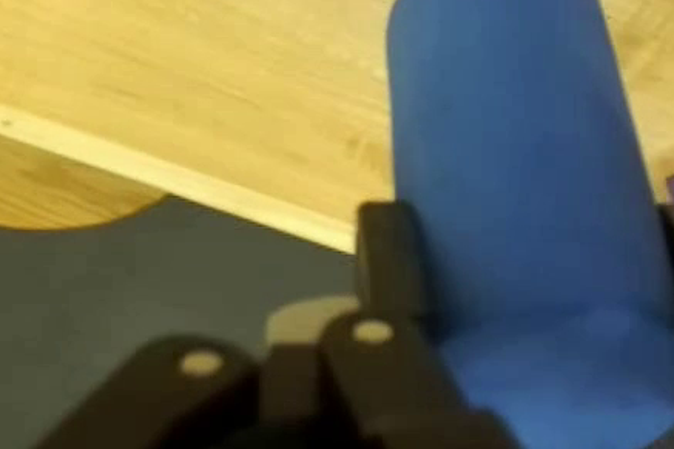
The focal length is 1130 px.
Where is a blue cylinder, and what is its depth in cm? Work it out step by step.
Pixel: (522, 127)
Edges: (420, 238), (648, 175)
Apparent size = sqrt((648 - 420)^2 + (238 - 175)^2) = 237 px
Real size: about 3.6 cm
Depth = focal length * real size / apparent size = 1130 * 3.6 / 237 = 17.2 cm
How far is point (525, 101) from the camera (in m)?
0.166
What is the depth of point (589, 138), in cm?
16.4
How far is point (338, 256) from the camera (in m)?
1.859
